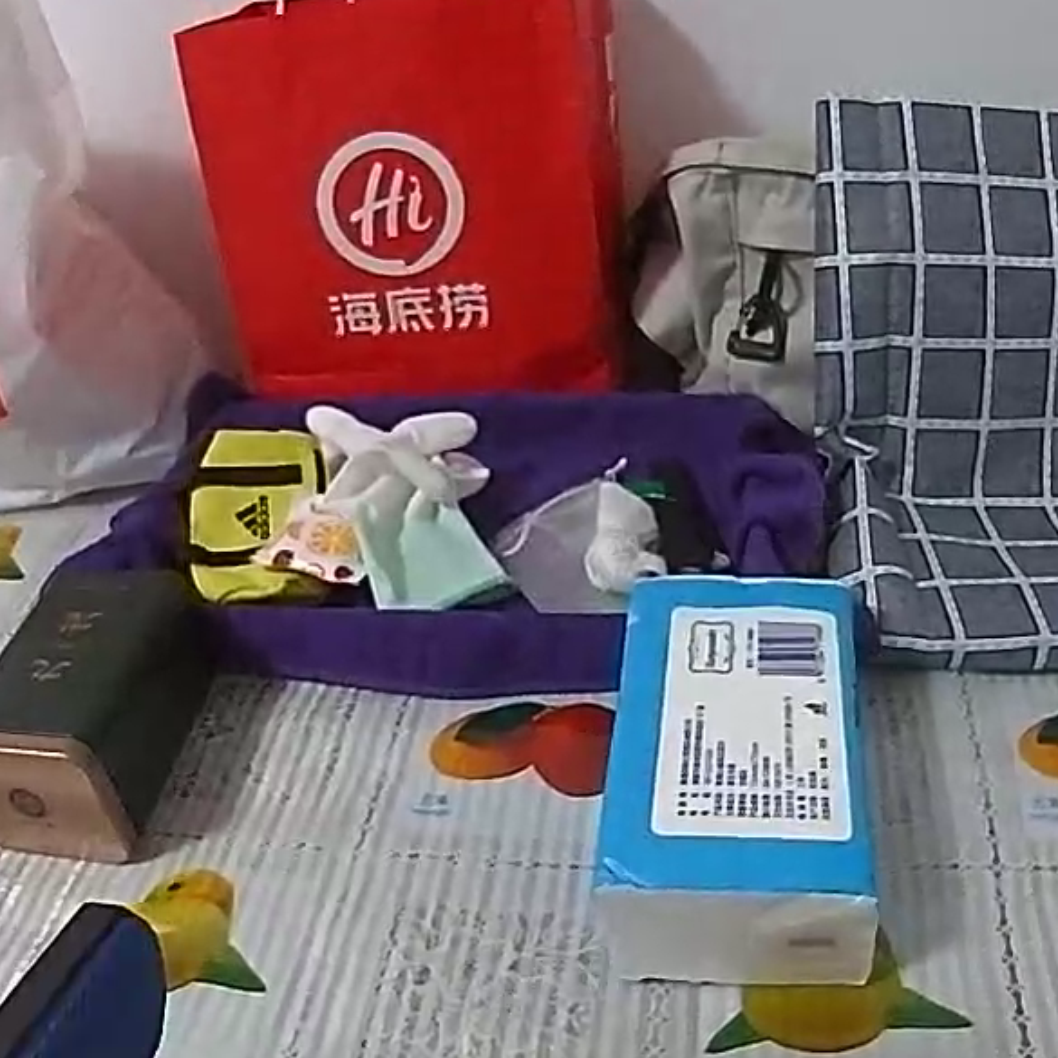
The span of the blue tissue pack seen at <733, 818> from edge to edge is 9 cm.
Of the purple towel seen at <753, 467> and the blue tissue pack seen at <733, 818>, the one sitting further away is the purple towel.
The range from the camera to the grey backpack seen at <733, 221> is 60 cm.
